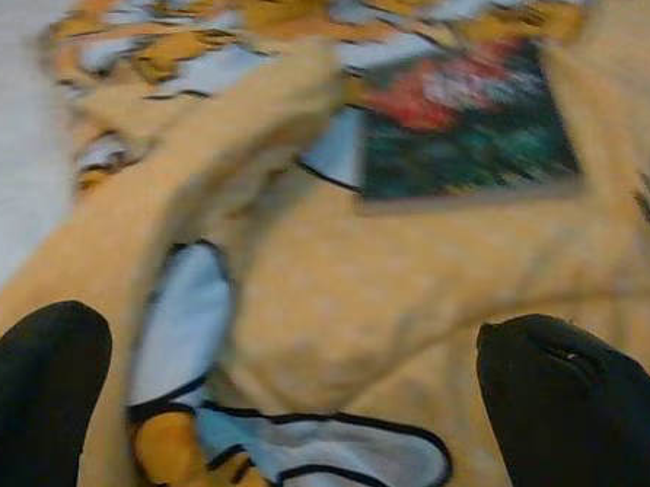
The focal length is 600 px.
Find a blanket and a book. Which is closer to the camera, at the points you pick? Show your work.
Blanket: at (292, 473), depth: about 37.2 cm
Book: at (464, 126), depth: about 44.4 cm
Compare the depths: 37.2 < 44.4
Closer to the camera: blanket
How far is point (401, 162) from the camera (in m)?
0.437
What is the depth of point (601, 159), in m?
0.385
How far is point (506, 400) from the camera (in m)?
0.094
